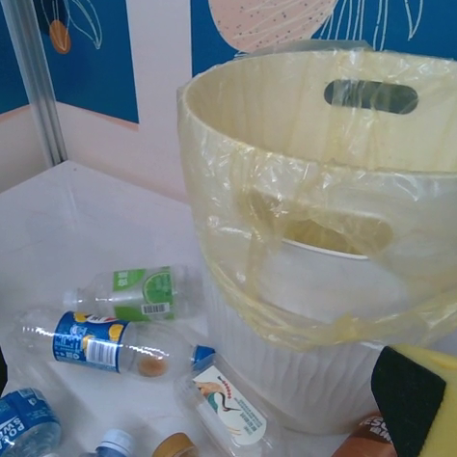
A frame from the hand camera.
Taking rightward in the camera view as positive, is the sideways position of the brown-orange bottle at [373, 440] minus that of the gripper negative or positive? positive
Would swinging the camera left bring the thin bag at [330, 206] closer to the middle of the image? no
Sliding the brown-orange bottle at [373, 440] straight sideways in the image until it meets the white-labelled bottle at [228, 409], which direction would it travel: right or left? left
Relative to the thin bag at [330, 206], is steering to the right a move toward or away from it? toward
